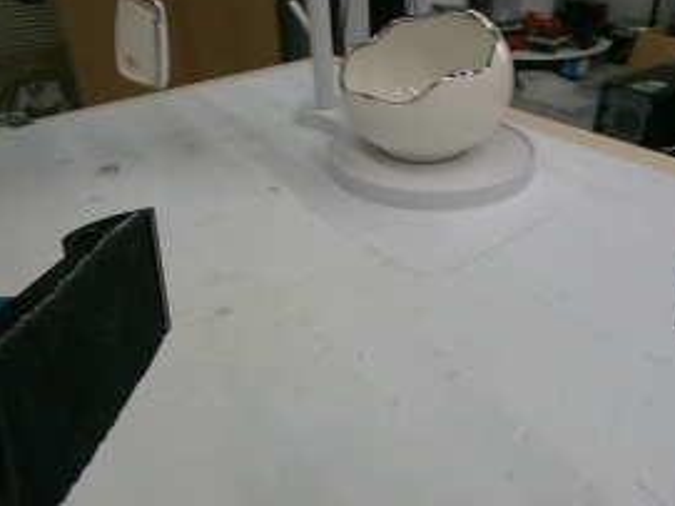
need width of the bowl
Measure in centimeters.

12.2 centimetres

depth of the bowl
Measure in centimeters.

37.5 centimetres

